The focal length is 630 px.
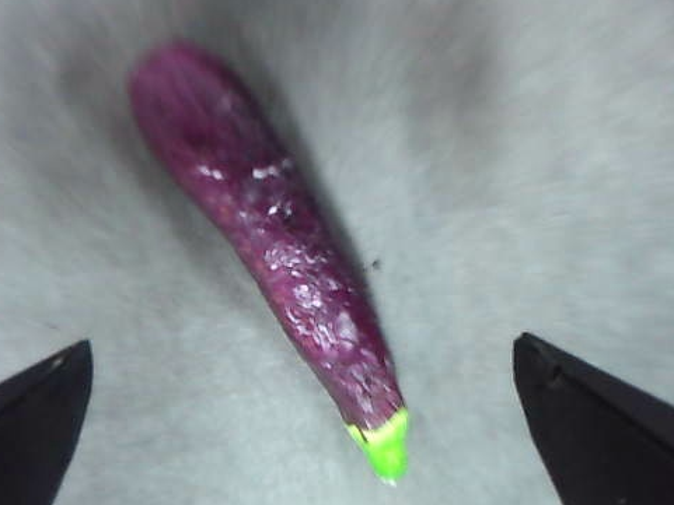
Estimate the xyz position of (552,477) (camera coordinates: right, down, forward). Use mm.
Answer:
(40, 42, 122)

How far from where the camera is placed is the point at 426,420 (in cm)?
24.8

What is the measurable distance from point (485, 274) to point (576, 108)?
0.07 meters

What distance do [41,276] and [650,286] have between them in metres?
0.23

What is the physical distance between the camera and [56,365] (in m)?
0.11

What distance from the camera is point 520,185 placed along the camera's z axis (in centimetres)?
24.8

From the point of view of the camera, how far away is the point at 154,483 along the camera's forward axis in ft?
0.77

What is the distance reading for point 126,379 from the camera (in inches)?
9.05

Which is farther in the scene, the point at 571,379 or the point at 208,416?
the point at 208,416

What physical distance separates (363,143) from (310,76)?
0.104ft

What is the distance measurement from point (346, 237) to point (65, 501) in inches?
5.48

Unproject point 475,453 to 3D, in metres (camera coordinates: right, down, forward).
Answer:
(0.053, 0.078, 0.251)

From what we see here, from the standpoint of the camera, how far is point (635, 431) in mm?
97

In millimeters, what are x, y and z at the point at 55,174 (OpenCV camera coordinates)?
(-100, -28, 222)

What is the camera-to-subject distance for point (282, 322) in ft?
0.69

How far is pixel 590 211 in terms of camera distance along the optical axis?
253mm

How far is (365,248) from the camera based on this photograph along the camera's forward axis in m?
0.24

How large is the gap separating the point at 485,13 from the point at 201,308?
15.5 cm

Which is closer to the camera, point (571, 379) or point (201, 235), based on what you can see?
point (571, 379)

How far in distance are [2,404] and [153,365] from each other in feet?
0.44

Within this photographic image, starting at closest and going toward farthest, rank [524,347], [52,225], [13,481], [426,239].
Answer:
1. [13,481]
2. [524,347]
3. [52,225]
4. [426,239]

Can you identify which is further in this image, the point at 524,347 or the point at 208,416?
the point at 208,416

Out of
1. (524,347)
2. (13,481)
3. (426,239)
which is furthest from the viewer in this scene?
(426,239)
